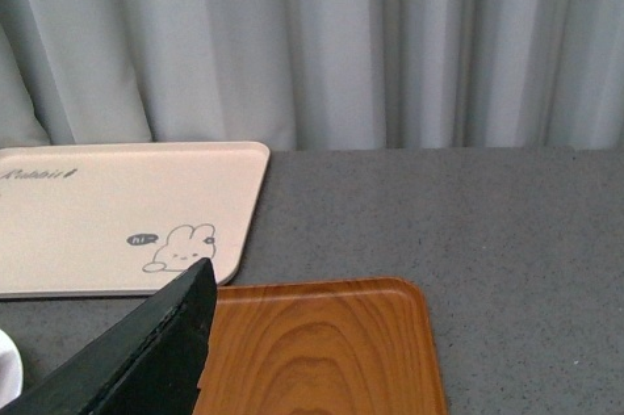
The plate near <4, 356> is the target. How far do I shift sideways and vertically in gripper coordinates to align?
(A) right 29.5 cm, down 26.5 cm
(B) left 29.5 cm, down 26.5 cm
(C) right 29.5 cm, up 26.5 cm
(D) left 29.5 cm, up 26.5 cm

B

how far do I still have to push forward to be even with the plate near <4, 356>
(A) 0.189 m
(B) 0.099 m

A

